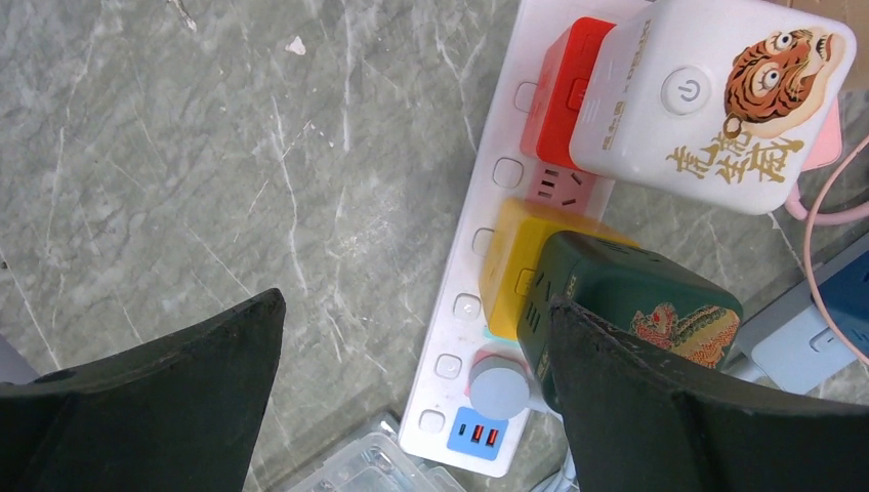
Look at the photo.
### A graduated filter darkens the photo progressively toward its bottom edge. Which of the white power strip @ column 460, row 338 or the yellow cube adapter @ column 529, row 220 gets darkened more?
the white power strip

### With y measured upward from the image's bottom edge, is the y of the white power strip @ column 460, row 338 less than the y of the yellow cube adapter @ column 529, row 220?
yes

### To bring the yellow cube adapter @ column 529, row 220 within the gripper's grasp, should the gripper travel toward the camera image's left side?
no

